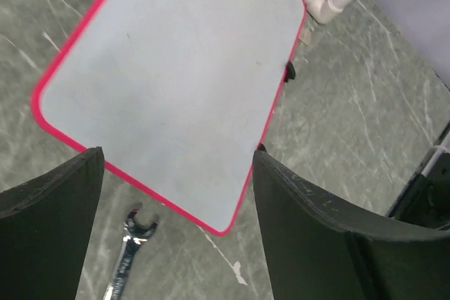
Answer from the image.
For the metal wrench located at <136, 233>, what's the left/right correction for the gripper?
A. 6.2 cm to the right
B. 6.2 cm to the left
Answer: B.
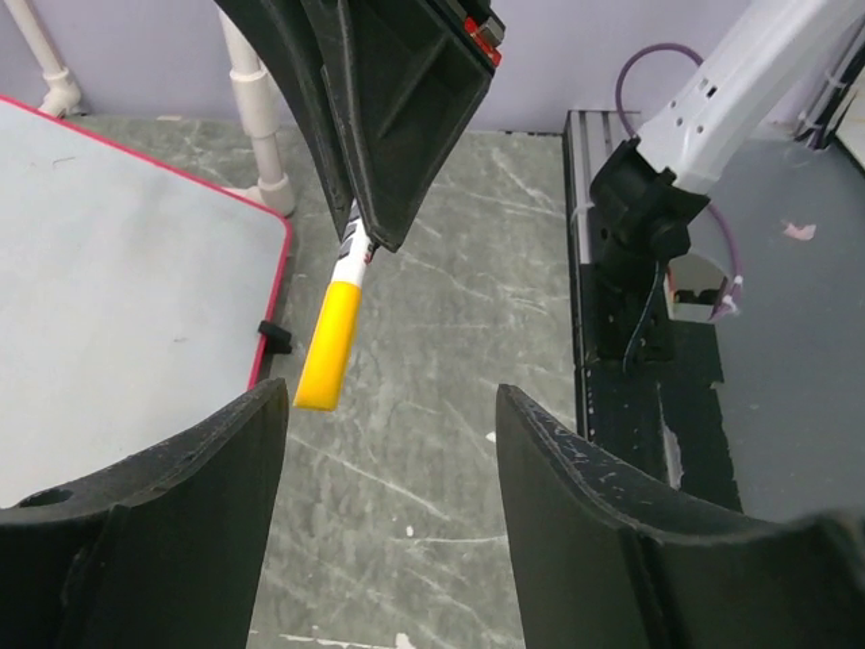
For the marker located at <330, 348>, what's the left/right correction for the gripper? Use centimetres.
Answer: 1.9 cm to the left
